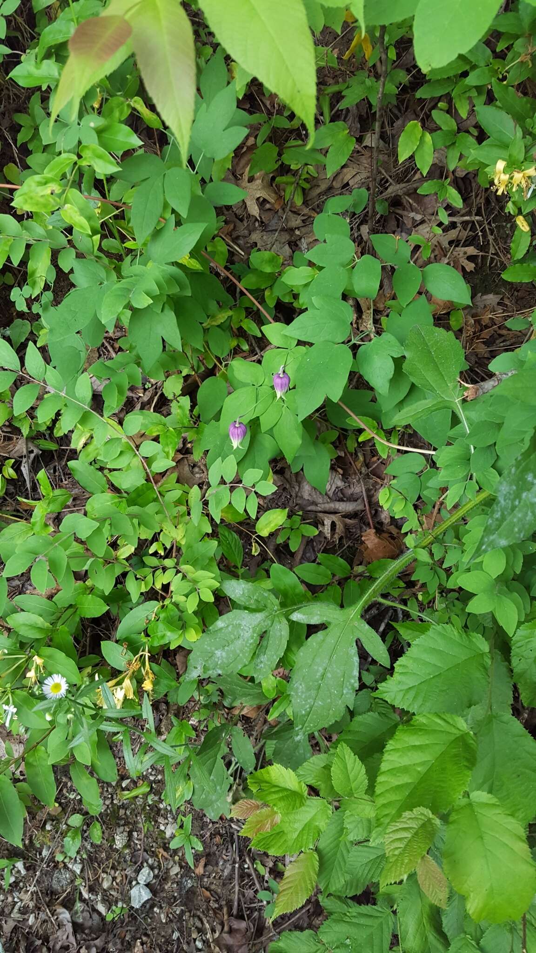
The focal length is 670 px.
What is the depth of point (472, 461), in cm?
47.7
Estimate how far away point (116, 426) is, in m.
0.629
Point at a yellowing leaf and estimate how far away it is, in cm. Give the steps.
Location: (297, 883)
Edges: (274, 918), (315, 850)
Size in pixels = sqrt((315 - 274)^2 + (918 - 850)^2) = 79 px
Actual size: about 5.5 cm
Distance from the camera = focal length * actual size / size in pixels = 670 * 5.5 / 79 = 46.6 cm
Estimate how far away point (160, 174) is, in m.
0.503
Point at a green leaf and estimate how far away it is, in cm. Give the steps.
Location: (324, 676)
Edges: (301, 735), (346, 612)
Size in pixels = sqrt((346 - 301)^2 + (735 - 612)^2) = 131 px
Actual size: about 10.4 cm
Distance from the camera = focal length * actual size / size in pixels = 670 * 10.4 / 131 = 53.2 cm
